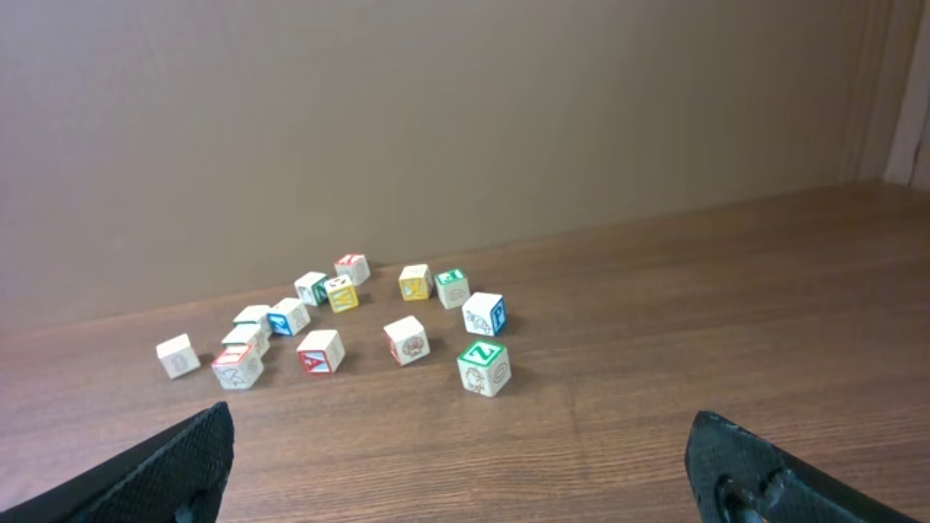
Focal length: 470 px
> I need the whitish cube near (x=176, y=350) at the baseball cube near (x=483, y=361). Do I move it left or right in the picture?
Right
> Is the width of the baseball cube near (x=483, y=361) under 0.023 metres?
No
